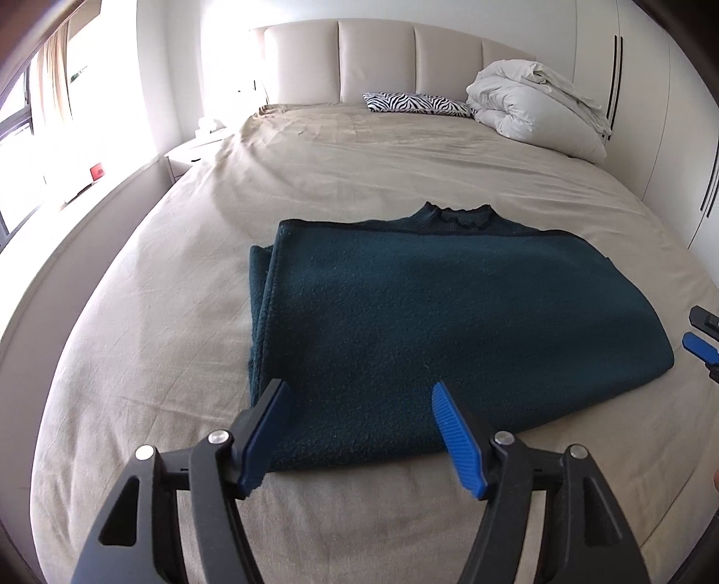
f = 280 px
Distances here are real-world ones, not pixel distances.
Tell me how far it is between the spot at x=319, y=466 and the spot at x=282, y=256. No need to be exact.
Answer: approximately 19 centimetres
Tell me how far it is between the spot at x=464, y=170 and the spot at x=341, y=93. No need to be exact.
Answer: approximately 120 centimetres
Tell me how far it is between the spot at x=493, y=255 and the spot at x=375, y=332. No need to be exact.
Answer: approximately 17 centimetres
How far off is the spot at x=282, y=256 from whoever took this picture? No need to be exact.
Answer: approximately 26 centimetres
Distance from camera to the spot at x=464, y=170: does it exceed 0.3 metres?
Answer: yes
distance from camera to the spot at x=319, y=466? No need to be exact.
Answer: approximately 14 centimetres
